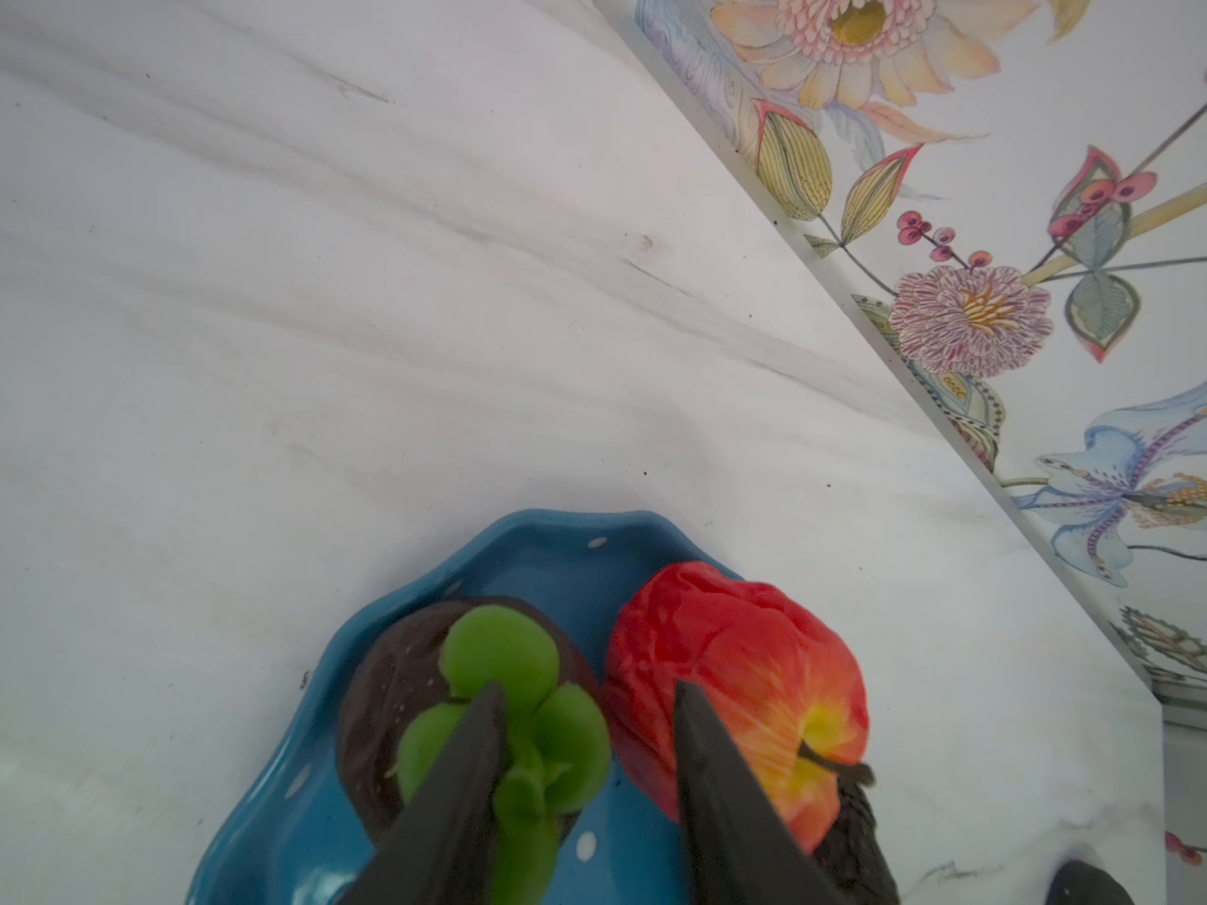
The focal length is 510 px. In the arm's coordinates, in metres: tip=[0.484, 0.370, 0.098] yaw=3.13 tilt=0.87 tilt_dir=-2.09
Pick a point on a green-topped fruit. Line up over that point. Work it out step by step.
Green-topped fruit: at (508, 650)
Going straight down, the gripper lands at: (583, 718)
Error right in the picture ≈ -0.015 m
Error up in the picture ≈ 0.012 m
Picture right, in the arm's axes = (cos(yaw), sin(yaw)) = (cos(3.13), sin(3.13)) = (-1.000, 0.012)
Picture up, in the arm's axes = (-sin(yaw), cos(yaw)) = (-0.012, -1.000)
Move = error right * picture right + error up * picture up = -0.015 * (-1.000, 0.012) + 0.012 * (-0.012, -1.000) = (0.015, -0.012) m
Target = tip + move = (0.484, 0.370) + (0.015, -0.012) = (0.499, 0.358) m
Length of the move = sqrt(0.015^2 + (-0.012)^2) = 0.019 m
Lined up already (within 0.02 m)? 0.019 < 0.02, so yes
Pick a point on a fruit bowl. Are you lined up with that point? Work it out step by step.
Fruit bowl: at (545, 541)
Going straight down, the gripper lands at: (583, 718)
Error right in the picture ≈ 0.016 m, ignoring height (the point only appears left of the landing spot because of the viewpoint)
Error up in the picture ≈ 0.035 m
Picture right, in the arm's axes = (cos(yaw), sin(yaw)) = (cos(3.13), sin(3.13)) = (-1.000, 0.012)
Picture up, in the arm's axes = (-sin(yaw), cos(yaw)) = (-0.012, -1.000)
Move = error right * picture right + error up * picture up = 0.016 * (-1.000, 0.012) + 0.035 * (-0.012, -1.000) = (-0.016, -0.035) m
Target = tip + move = (0.484, 0.370) + (-0.016, -0.035) = (0.468, 0.335) m
Length of the move = sqrt((-0.016)^2 + (-0.035)^2) = 0.038 m
Lined up (within 0.02 m)? 0.038 >= 0.02, so no
